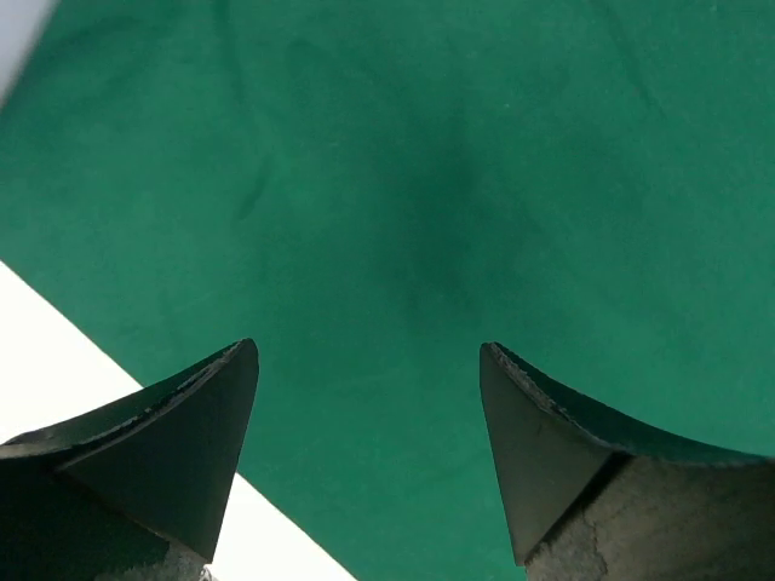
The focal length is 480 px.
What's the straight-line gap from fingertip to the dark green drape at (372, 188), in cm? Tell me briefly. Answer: 9.6 cm in a straight line.
